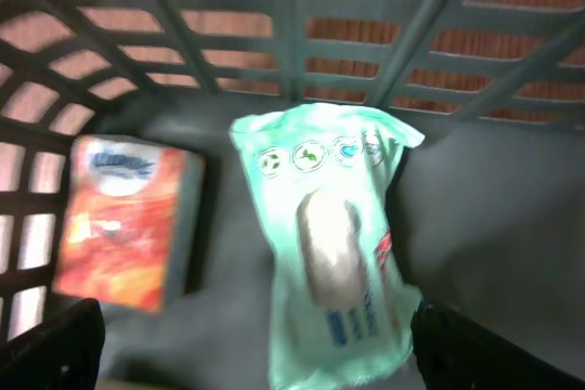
distance the mint-green packet seen at 321,150 and the snack bag seen at 135,178
A) 0.019 meters
B) 0.079 meters
C) 0.039 meters
D) 0.009 meters
B) 0.079 meters
Check whether the snack bag seen at 135,178 measures more than 0.04 meters from side to side.
A) No
B) Yes
B) Yes
Give the depth of the snack bag seen at 135,178 relative to the camera.
A) 0.152 meters
B) 0.090 meters
A) 0.152 meters
